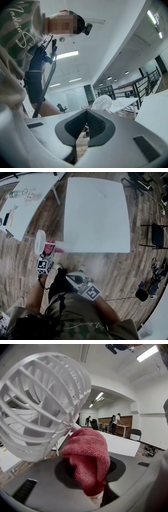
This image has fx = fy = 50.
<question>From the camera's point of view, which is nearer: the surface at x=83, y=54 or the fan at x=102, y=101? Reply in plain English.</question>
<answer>The fan at x=102, y=101, I think.</answer>
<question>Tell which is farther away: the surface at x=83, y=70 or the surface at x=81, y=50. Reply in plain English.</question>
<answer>The more distant is the surface at x=83, y=70.</answer>
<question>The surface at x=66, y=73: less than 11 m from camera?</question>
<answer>Yep</answer>
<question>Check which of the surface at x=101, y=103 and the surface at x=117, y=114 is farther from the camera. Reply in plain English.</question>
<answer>That's the surface at x=117, y=114.</answer>
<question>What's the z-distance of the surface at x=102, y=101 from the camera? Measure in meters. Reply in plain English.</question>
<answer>Roughly 0.27 m from the viewpoint.</answer>
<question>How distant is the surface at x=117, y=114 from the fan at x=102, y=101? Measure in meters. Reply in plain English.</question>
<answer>It's about 1.95 m.</answer>
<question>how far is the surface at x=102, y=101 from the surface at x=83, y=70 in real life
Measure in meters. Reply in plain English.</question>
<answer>The distance is about 4.62 m.</answer>
